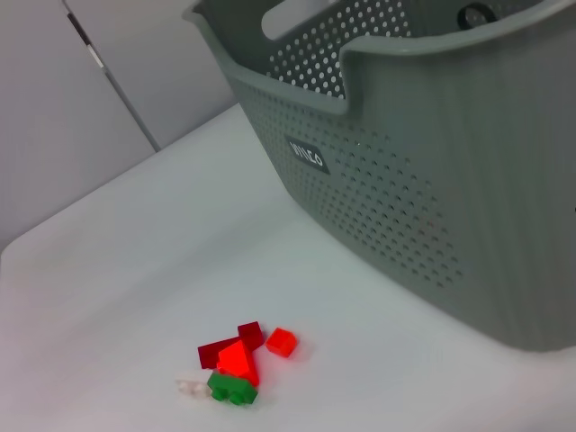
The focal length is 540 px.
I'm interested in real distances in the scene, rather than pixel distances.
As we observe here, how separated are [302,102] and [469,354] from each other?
6.87 inches

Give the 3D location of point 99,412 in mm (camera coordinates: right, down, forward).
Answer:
(-146, 146, 415)

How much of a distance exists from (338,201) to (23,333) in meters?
0.37

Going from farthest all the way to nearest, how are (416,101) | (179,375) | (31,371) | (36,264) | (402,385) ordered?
1. (36,264)
2. (31,371)
3. (179,375)
4. (402,385)
5. (416,101)

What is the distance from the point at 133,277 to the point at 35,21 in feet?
1.18

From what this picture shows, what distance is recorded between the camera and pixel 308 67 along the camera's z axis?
516 millimetres

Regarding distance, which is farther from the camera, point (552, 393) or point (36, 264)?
point (36, 264)

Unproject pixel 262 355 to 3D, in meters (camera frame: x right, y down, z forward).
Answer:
(-0.022, 0.097, 0.390)

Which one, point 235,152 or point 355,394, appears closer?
point 355,394

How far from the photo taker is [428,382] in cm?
31.8

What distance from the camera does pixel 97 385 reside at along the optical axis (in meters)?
0.44

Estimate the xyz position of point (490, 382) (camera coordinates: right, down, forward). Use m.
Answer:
(0.108, 0.090, 0.302)

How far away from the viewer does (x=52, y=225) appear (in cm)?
73.1

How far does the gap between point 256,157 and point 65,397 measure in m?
0.32

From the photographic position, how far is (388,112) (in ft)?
0.78

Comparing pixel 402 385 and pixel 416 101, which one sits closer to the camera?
pixel 416 101

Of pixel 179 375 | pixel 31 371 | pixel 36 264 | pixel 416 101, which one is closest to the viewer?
pixel 416 101

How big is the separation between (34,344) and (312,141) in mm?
361

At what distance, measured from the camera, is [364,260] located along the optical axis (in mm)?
420

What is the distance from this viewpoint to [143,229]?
24.21 inches

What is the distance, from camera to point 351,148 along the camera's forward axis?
0.29 m

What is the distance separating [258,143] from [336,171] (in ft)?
1.11

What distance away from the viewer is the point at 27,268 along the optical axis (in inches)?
26.03
